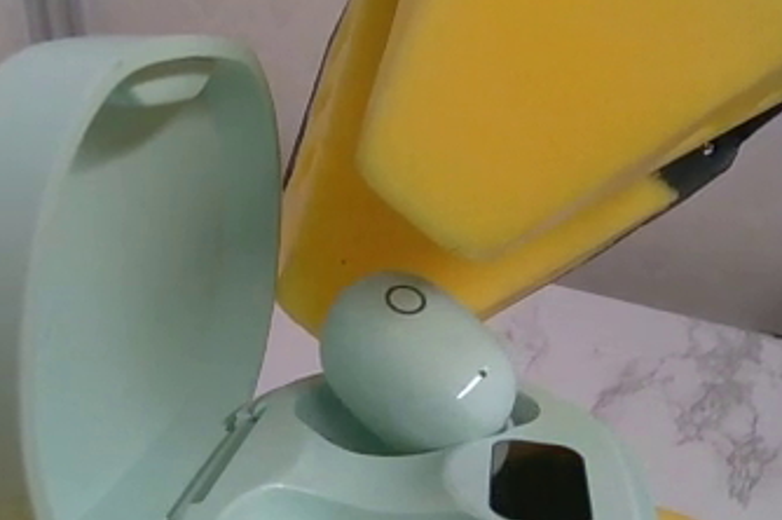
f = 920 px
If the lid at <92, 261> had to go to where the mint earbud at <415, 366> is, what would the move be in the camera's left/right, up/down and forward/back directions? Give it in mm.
Right: 26 millimeters / down: 9 millimeters / forward: 11 millimeters.
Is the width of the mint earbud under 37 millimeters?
Yes.
